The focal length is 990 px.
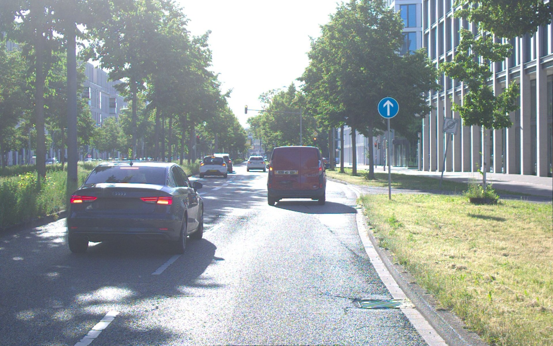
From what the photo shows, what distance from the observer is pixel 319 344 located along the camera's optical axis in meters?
8.09

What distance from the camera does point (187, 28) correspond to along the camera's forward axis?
46.8 m

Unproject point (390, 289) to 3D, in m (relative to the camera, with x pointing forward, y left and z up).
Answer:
(11.57, -1.36, -1.40)

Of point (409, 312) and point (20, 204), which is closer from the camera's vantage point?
point (409, 312)

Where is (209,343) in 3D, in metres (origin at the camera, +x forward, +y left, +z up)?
(8.03, 0.53, -1.40)

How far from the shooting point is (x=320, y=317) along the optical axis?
31.1 feet

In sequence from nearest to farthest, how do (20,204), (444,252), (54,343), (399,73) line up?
1. (54,343)
2. (444,252)
3. (20,204)
4. (399,73)

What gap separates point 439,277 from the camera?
10877mm

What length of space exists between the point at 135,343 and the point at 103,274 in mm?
4454

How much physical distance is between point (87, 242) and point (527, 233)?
26.9 feet

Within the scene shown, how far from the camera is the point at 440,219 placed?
2081 centimetres

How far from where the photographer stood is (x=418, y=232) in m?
17.2

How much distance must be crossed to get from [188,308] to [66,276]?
289 cm

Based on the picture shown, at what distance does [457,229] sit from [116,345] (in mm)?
11566

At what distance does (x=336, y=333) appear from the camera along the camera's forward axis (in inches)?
336

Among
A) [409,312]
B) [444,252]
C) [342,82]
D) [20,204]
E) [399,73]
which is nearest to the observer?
[409,312]

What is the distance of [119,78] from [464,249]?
105ft

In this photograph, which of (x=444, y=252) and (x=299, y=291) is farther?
(x=444, y=252)

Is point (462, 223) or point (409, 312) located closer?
point (409, 312)

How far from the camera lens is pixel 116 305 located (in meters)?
9.91

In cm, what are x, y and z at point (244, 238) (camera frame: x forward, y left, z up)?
(1761, 53, -122)

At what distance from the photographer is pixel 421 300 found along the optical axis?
414 inches

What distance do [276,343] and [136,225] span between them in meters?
5.80
